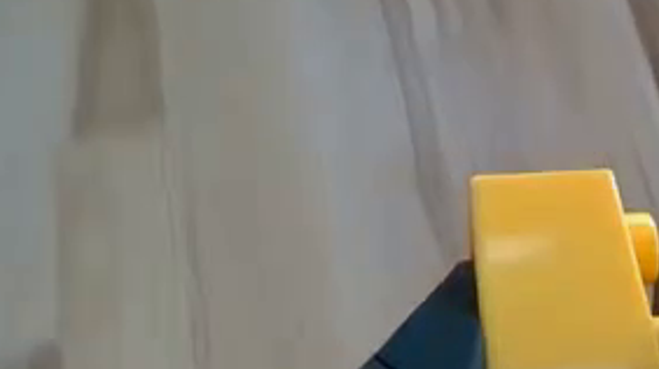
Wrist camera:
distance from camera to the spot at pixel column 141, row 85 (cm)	28.7
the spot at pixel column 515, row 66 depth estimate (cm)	27.9
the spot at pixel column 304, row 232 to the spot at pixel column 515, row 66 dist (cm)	9.9
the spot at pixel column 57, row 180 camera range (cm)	27.6
